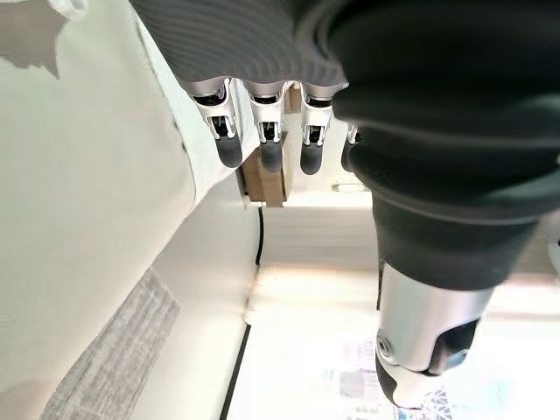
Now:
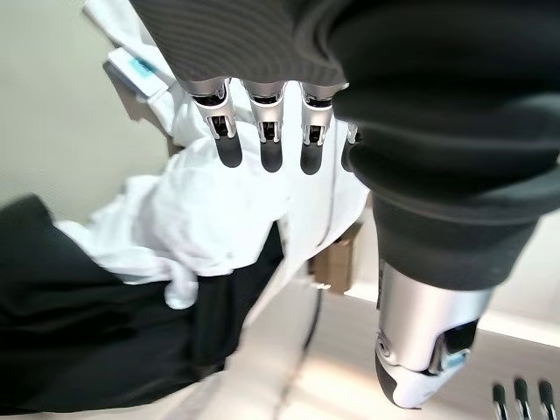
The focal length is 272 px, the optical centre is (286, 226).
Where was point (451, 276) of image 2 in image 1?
on the gripper
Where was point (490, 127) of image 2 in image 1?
on the gripper
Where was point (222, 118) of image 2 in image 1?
on the gripper
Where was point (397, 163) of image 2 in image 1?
on the gripper
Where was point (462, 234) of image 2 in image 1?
on the gripper
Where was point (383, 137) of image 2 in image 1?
on the gripper
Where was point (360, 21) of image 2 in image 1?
on the gripper
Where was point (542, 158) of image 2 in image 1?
on the gripper
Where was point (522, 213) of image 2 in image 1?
on the gripper
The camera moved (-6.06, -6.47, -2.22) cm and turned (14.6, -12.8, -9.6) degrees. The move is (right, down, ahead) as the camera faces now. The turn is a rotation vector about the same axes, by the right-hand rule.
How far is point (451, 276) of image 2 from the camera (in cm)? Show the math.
Match in image 1: it moves with the camera, so can't triangulate
Depth ≈ 8.0 cm
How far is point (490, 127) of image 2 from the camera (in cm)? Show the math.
Match in image 1: it moves with the camera, so can't triangulate
Depth ≈ 5.1 cm
